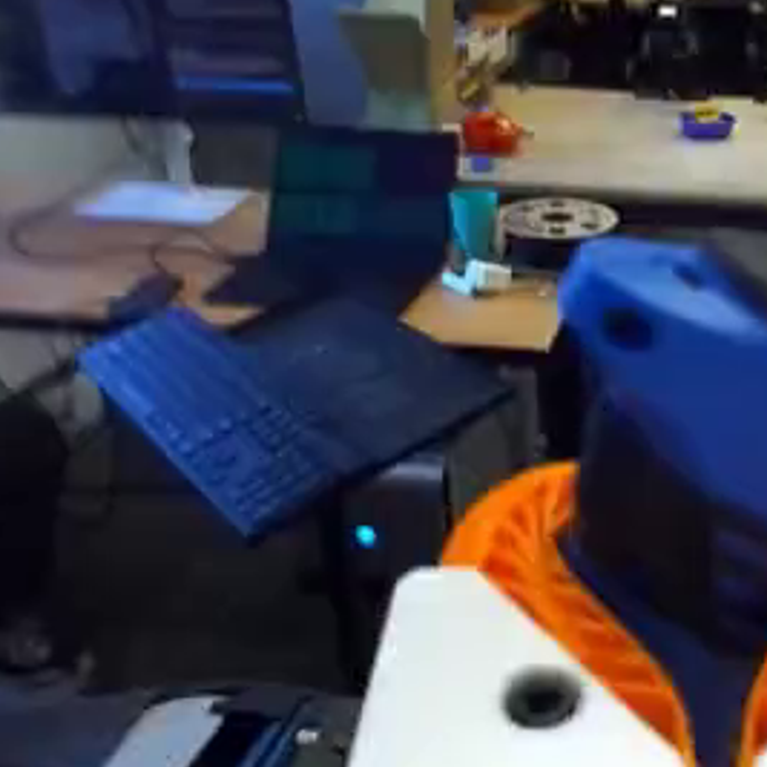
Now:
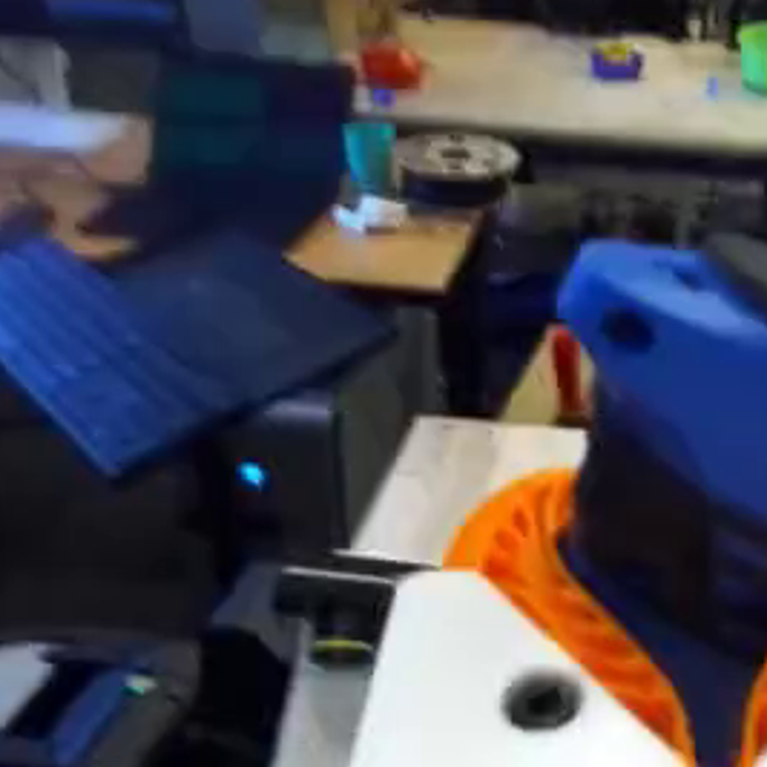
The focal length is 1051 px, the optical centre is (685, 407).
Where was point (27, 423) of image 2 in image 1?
[146, 486]
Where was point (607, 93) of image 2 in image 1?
[699, 153]
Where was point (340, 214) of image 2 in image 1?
[448, 278]
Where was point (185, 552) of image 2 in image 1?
[294, 612]
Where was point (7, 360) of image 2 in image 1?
[147, 425]
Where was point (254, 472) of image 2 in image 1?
[367, 535]
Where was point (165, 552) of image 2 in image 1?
[275, 612]
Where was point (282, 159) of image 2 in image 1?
[393, 227]
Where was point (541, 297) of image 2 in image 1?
hidden
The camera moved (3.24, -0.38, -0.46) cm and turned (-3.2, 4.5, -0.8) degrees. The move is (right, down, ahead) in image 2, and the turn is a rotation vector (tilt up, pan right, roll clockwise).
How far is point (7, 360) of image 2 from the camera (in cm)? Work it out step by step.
In image 1: (147, 425)
Lens distortion: small
With the camera's turn undone = (147, 425) rotated by (3.2, -4.5, 0.8) degrees = (38, 357)
Shift in x = 38 - 7 = 31 px
Pixels from centre = 38 - 685 = -647 px
Depth = (focal length * move right - pixels from centre * move ahead) / shift = (1051 * 3.24 - (-647) * (-0.46)) / 31 = (3405.24 - 297.62) / 31 = 3107.62 / 31 = 100.2 cm
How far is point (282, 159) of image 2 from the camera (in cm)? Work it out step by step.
In image 1: (393, 227)
Lens distortion: small
With the camera's turn undone = (393, 227) rotated by (3.2, -4.5, 0.8) degrees = (301, 156)
Shift in x = 301 - 282 = 19 px
Pixels from centre = 301 - 685 = -384 px
Depth = (focal length * move right - pixels from centre * move ahead) / shift = (1051 * 3.24 - (-384) * (-0.46)) / 19 = (3405.24 - 176.64) / 19 = 3228.6 / 19 = 169.9 cm
